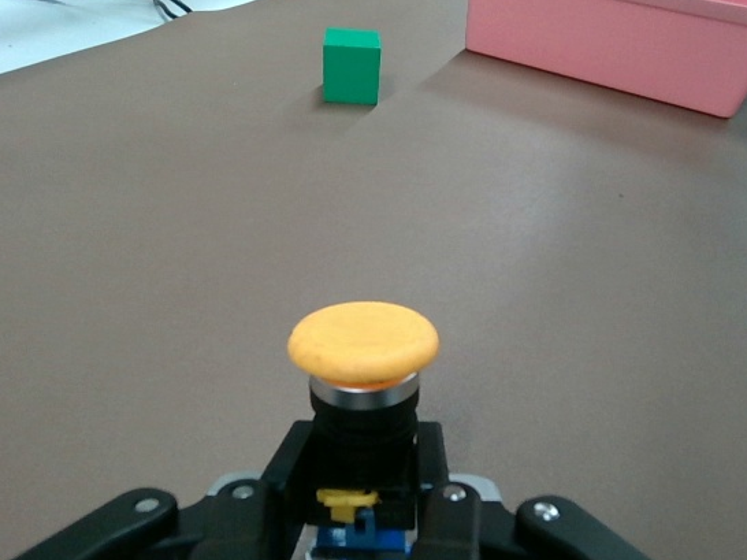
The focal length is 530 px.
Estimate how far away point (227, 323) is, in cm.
25.7
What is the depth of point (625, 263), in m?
0.33
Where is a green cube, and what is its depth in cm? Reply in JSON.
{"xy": [353, 49], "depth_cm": 44.0}
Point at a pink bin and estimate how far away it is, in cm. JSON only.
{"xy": [669, 29], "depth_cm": 50.5}
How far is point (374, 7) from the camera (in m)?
0.73
